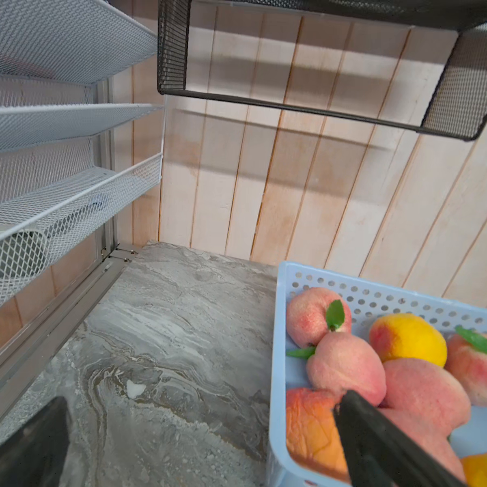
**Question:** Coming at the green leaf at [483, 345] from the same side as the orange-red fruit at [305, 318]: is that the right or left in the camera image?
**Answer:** Left

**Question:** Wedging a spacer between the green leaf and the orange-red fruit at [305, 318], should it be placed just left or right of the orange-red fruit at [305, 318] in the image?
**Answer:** Right

